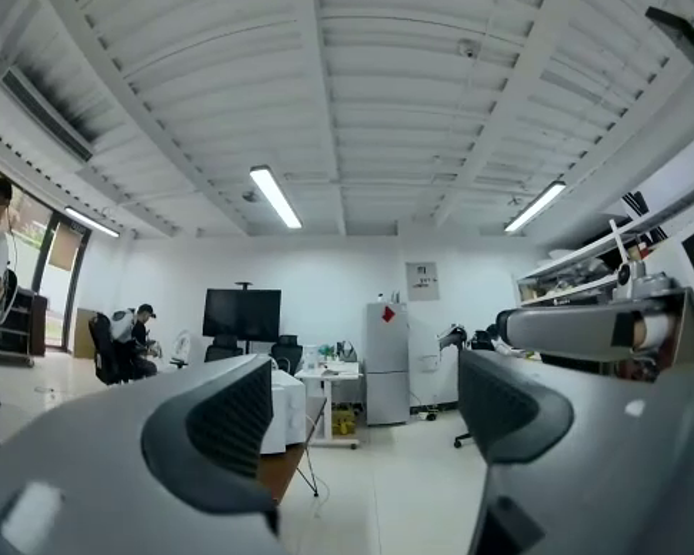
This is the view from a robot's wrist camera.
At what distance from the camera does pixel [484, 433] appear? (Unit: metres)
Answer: about 0.062 metres
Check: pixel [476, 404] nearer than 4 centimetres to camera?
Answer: no
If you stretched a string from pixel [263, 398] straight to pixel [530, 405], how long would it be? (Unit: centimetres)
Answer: about 9.0 centimetres
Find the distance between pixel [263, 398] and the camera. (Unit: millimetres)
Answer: about 80 millimetres
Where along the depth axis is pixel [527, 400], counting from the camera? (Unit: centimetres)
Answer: about 4.2 centimetres
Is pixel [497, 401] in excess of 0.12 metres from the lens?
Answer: no
